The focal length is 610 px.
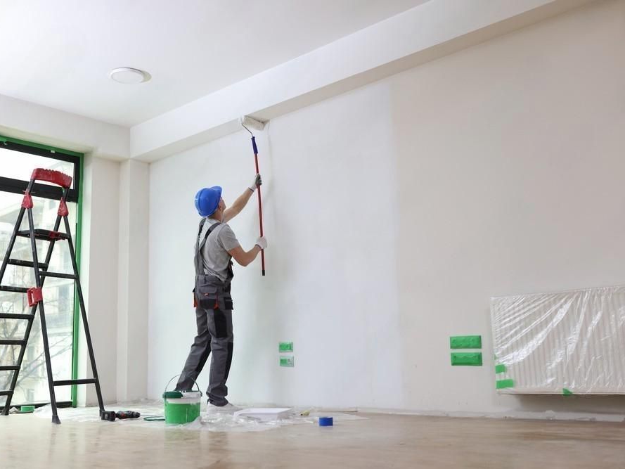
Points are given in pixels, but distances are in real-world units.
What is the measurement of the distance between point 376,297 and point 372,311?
0.34 feet

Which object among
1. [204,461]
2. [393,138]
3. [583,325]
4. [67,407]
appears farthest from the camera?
[67,407]

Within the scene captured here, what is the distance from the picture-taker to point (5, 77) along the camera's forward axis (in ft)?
15.8

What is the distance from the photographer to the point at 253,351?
15.8 ft

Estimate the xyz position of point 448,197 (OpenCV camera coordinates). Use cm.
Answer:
(86, -23, 386)

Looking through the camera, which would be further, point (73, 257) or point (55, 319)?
point (55, 319)

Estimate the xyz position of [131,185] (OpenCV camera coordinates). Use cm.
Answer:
(-175, -48, 588)

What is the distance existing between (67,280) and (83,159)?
1.17 meters

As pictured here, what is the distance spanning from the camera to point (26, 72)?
4.76 metres

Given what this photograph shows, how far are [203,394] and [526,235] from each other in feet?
9.78

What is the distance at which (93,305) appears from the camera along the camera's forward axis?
558 centimetres

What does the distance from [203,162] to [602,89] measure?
336 cm

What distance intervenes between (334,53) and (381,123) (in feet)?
2.16

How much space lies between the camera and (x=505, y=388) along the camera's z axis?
11.0ft

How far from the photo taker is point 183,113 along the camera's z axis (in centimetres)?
545

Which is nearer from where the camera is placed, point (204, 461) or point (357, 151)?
point (204, 461)

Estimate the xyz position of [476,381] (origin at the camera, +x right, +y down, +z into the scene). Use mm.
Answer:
(968, 868, 3593)

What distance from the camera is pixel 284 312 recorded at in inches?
183

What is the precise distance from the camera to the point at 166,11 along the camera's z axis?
3.99 m

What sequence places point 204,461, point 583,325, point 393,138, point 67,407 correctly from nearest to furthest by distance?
point 204,461 → point 583,325 → point 393,138 → point 67,407

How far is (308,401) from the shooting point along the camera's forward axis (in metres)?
4.38

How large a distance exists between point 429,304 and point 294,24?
2.11 meters
